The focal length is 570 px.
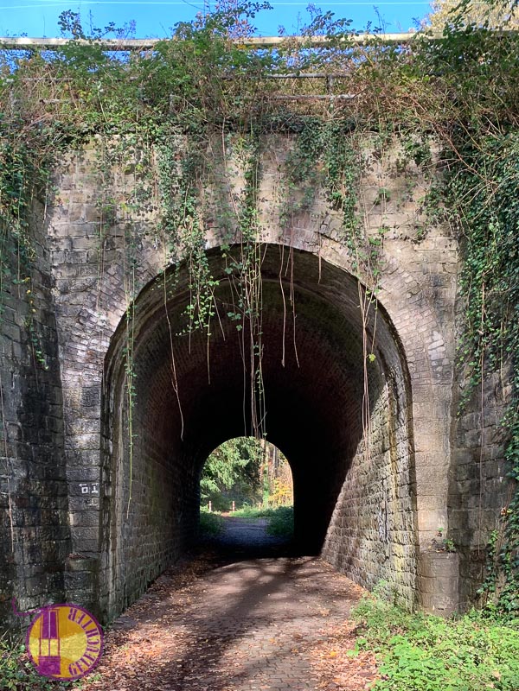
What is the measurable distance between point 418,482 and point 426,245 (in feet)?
9.69

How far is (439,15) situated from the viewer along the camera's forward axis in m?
20.1

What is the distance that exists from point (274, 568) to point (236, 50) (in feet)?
31.4

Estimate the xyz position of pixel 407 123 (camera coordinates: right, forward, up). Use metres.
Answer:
(1.91, 7.31, 2.87)

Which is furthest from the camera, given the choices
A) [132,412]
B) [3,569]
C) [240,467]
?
[240,467]

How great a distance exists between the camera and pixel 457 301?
7.05m

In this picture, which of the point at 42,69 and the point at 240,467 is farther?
the point at 240,467

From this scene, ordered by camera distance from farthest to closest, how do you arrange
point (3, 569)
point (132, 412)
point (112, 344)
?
point (132, 412), point (112, 344), point (3, 569)

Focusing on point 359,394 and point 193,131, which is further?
point 359,394

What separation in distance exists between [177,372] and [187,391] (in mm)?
1416

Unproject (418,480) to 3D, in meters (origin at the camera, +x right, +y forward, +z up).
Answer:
(1.90, 6.79, -1.62)

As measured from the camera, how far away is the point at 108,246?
281 inches

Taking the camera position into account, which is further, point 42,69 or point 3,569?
point 42,69

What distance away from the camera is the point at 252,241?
23.9ft

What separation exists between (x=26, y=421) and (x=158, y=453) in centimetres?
484

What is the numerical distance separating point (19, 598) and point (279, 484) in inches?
1211

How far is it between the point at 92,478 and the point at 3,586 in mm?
1492

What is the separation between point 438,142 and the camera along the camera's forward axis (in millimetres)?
7250

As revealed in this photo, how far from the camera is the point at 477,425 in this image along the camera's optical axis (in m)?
6.42

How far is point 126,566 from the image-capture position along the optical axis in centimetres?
793

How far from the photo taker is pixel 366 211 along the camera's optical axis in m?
7.25

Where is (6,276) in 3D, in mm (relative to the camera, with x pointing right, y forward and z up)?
(-2806, 6301, 763)

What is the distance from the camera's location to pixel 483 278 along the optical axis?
6.54 metres
